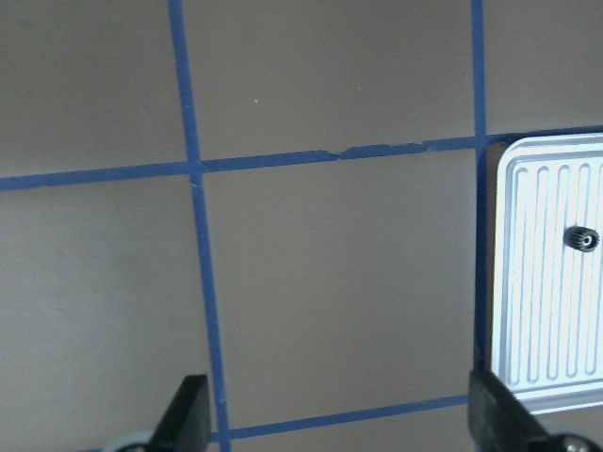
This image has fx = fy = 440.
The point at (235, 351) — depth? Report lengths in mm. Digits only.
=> 380
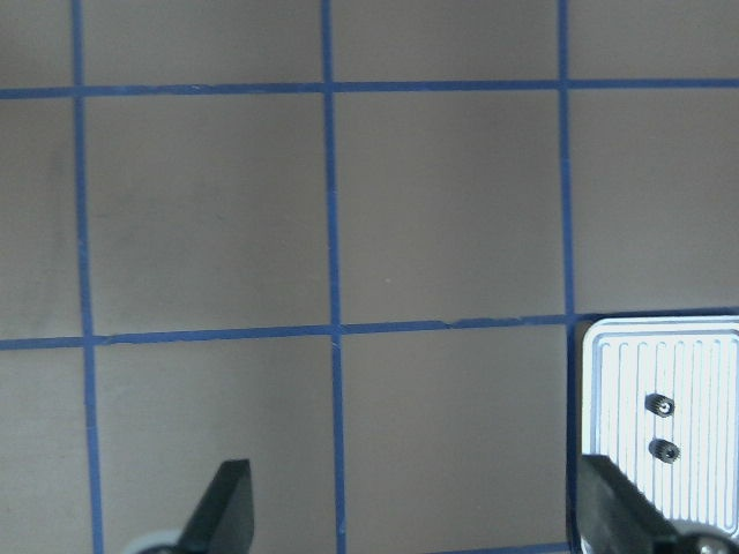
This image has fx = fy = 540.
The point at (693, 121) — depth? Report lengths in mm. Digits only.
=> 550
